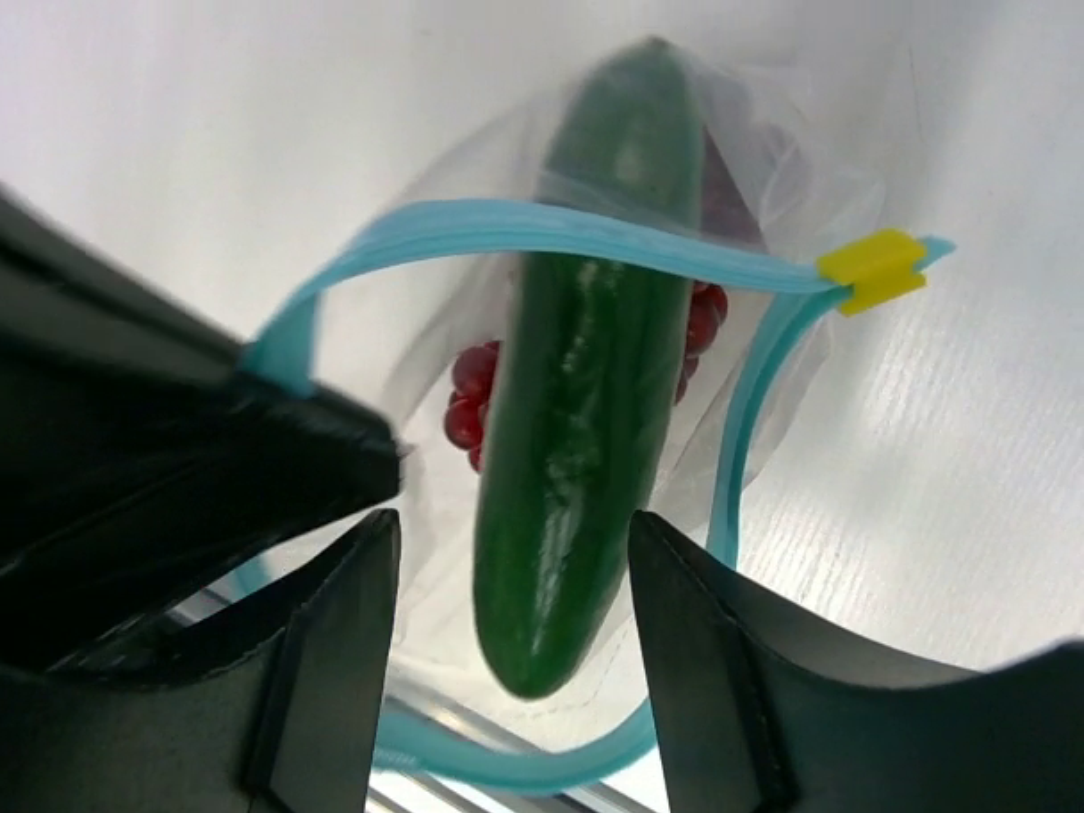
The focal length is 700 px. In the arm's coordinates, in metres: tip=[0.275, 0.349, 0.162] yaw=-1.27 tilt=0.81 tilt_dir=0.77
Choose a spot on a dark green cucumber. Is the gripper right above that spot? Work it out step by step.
Dark green cucumber: at (594, 343)
Where the gripper would land: (560, 497)
Gap right in the picture ≈ 0.008 m
Gap up in the picture ≈ 0.037 m
Picture right, in the arm's axes = (cos(yaw), sin(yaw)) = (cos(-1.27), sin(-1.27)) = (0.296, -0.955)
Picture up, in the arm's axes = (-sin(yaw), cos(yaw)) = (0.955, 0.296)
Move = gap right × picture right + gap up × picture up = 0.008 × (0.296, -0.955) + 0.037 × (0.955, 0.296) = (0.038, 0.003) m
New position = tip + move = (0.275, 0.349) + (0.038, 0.003) = (0.313, 0.352) m
Length of the move = √(0.038² + 0.003²) = 0.038 m
Lined up (within 0.02 m)? 0.038 ≥ 0.02, so no
